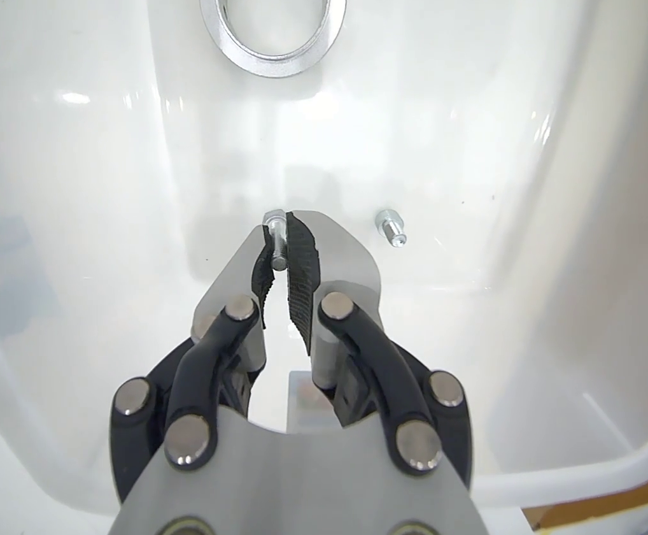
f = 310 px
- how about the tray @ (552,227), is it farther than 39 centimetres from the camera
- nope
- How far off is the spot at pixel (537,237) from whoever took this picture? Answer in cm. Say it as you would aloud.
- sixteen centimetres
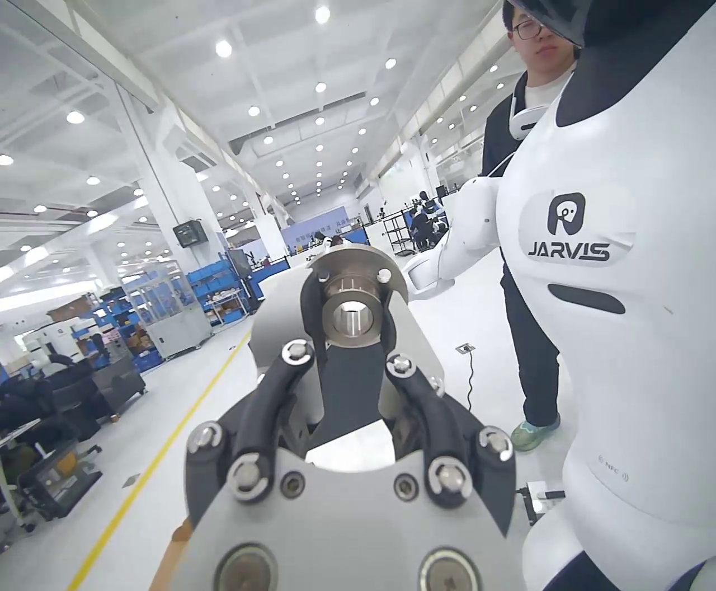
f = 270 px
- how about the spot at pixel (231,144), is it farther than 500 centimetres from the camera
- yep
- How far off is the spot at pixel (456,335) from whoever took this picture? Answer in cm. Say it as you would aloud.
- two hundred forty-six centimetres
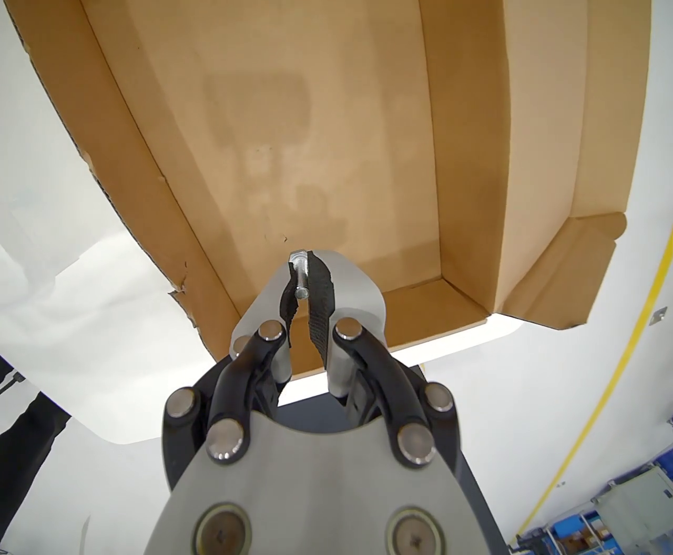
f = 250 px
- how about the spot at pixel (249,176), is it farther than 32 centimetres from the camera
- nope
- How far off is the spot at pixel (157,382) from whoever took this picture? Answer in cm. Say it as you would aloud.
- twenty-nine centimetres
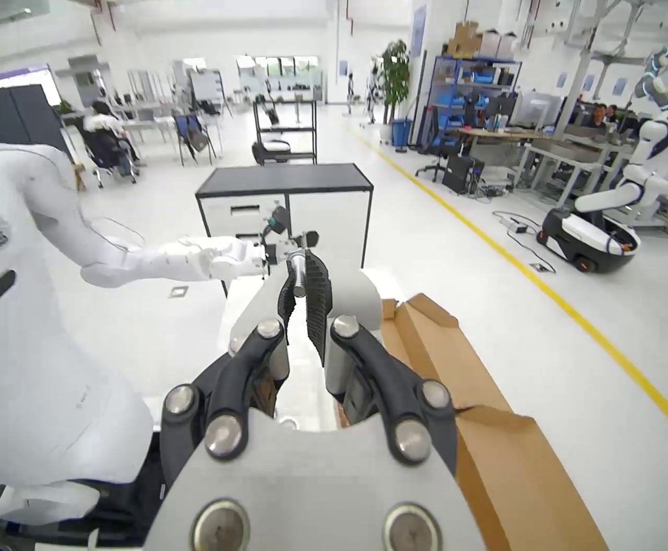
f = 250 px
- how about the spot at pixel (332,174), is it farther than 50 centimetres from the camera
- yep
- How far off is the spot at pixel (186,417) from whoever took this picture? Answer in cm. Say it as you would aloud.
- seven centimetres
